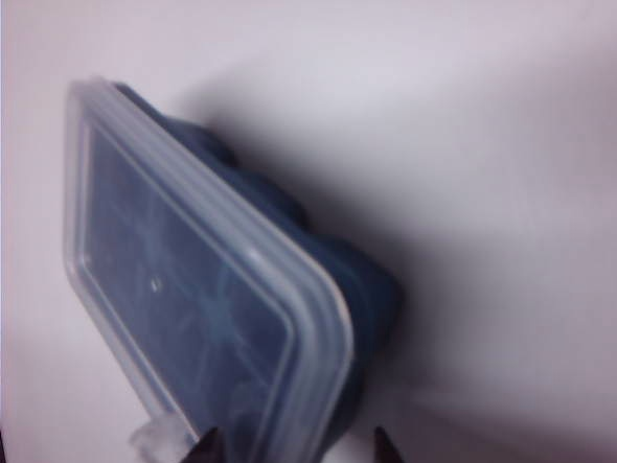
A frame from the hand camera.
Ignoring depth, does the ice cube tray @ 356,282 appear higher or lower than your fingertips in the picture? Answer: The ice cube tray @ 356,282 is higher in the picture.
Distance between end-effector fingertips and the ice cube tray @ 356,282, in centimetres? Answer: 3 cm from the fingertips.
